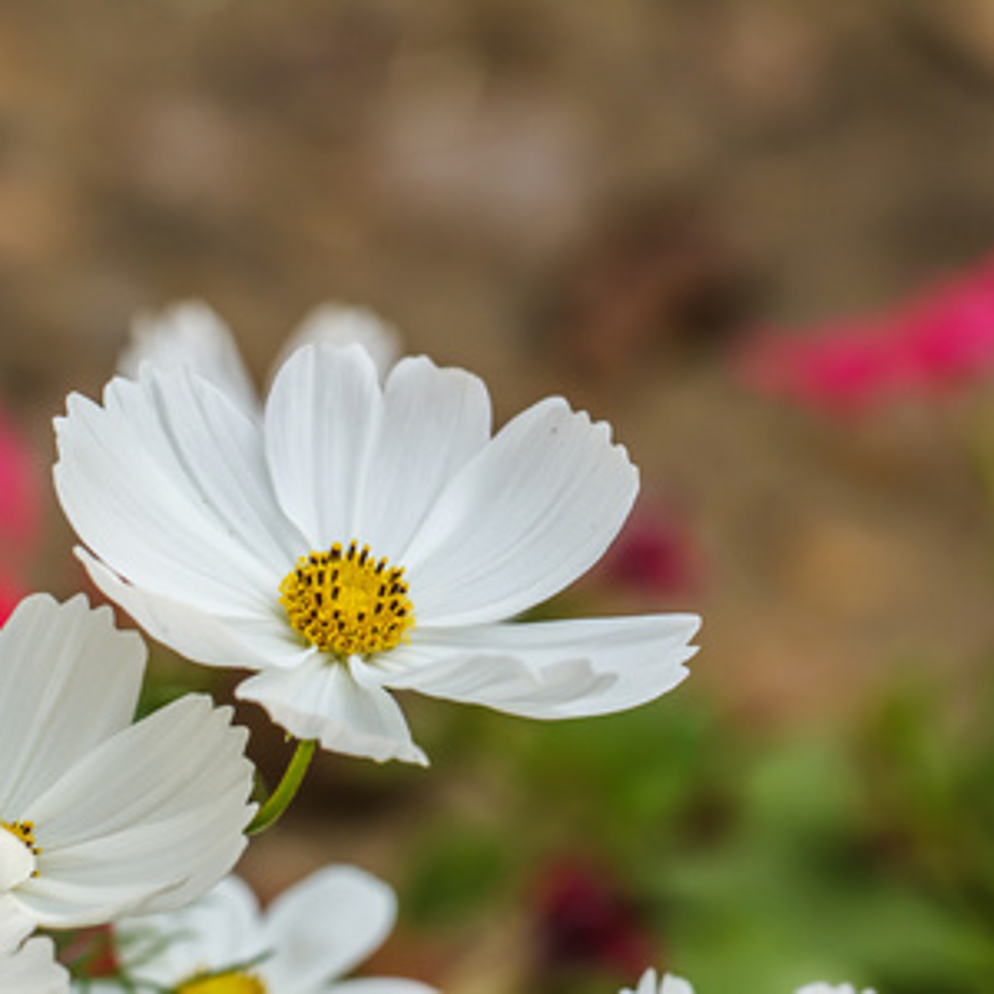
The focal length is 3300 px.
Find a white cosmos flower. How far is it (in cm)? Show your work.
Pixel: (366, 545)
Edges: (54, 472), (697, 624)
Size in the image = √((697 - 54)² + (624 - 472)²) = 661 px
Real size ≈ 7.1 cm
Distance = focal length · real size / size in the image = 3300 · 7.1 / 661 = 35.4 cm
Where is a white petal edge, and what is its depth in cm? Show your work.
Pixel: (551, 664)
Edges: (386, 677), (694, 654)
Size in the image = √((694 - 386)² + (677 - 654)²) = 309 px
Real size ≈ 3.1 cm
Distance = focal length · real size / size in the image = 3300 · 3.1 / 309 = 33.1 cm
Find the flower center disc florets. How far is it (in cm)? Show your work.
Pixel: (349, 601)
Edges: (283, 581), (412, 621)
Size in the image = √((412 - 283)² + (621 - 581)²) = 135 px
Real size ≈ 1.4 cm
Distance = focal length · real size / size in the image = 3300 · 1.4 / 135 = 34.2 cm
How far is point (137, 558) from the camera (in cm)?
33.5
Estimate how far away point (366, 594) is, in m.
0.351
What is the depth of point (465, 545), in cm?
35.8
